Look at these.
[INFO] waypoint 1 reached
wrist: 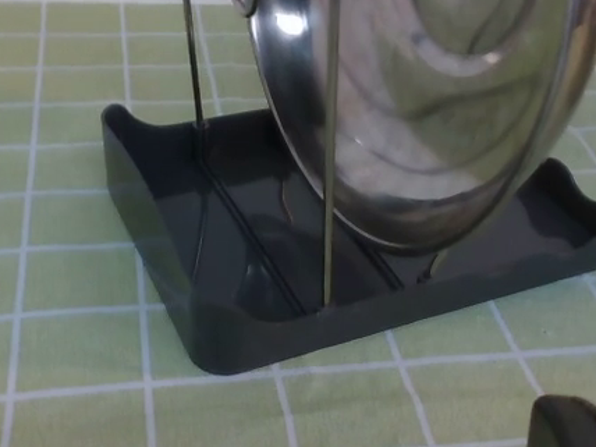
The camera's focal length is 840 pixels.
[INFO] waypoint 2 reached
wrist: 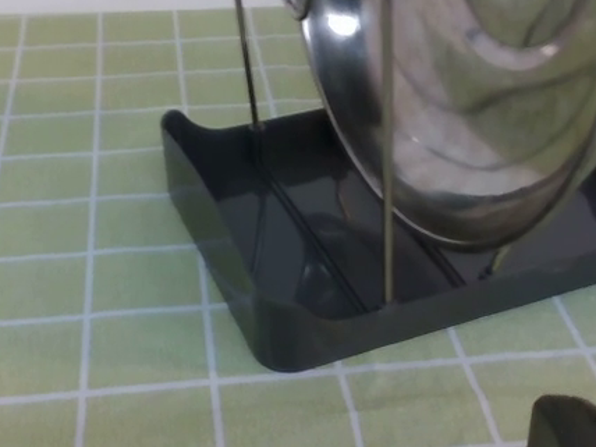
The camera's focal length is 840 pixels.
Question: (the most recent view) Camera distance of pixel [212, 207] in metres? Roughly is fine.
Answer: 0.36

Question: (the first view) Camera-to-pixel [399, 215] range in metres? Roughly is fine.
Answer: 0.34

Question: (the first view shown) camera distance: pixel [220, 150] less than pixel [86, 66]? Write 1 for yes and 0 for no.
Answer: 1

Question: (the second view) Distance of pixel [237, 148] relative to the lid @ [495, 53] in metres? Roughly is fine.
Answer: 0.15

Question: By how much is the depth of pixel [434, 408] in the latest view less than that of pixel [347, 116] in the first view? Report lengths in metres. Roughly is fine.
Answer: 0.06

